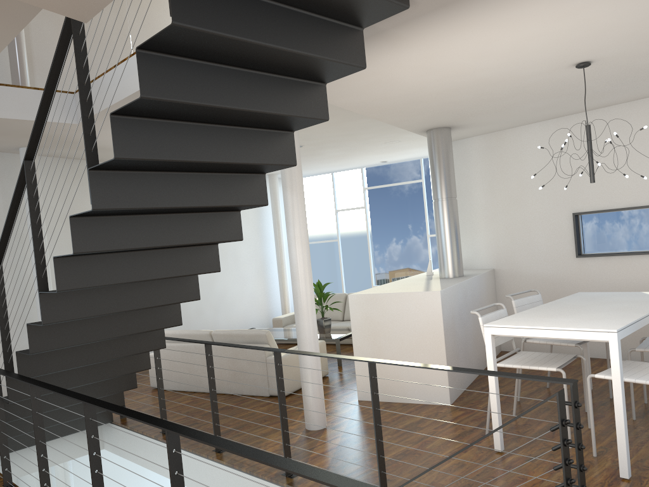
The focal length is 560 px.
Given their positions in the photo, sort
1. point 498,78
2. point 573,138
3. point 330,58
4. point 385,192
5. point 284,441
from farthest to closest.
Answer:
point 385,192 > point 573,138 > point 498,78 > point 284,441 > point 330,58

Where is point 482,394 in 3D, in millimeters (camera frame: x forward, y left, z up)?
(4311, -1213, -1042)

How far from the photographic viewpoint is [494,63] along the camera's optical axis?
3215 mm

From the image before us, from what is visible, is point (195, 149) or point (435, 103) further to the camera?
point (435, 103)

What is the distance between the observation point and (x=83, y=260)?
107 inches

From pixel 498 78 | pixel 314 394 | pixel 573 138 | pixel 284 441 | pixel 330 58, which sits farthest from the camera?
pixel 573 138

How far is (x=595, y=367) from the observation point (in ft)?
15.6

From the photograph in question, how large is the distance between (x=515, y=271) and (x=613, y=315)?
2508 millimetres

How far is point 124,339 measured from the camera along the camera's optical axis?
3.61 metres

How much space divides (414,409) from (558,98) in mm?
2598

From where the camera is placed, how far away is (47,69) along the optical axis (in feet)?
18.9

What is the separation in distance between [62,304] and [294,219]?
5.08ft

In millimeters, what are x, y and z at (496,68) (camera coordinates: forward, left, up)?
(3311, -1014, 1119)

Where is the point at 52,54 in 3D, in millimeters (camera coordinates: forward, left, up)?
(5827, 2817, 2115)

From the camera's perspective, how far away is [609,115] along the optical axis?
4819mm

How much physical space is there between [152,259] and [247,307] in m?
5.47

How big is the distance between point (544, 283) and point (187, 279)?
11.5ft

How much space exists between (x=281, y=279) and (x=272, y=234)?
31.0 inches

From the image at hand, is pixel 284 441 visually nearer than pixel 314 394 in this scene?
Yes

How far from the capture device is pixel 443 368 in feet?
7.67

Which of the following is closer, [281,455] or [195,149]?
[195,149]

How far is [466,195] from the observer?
5.85 meters

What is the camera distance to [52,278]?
5646 mm
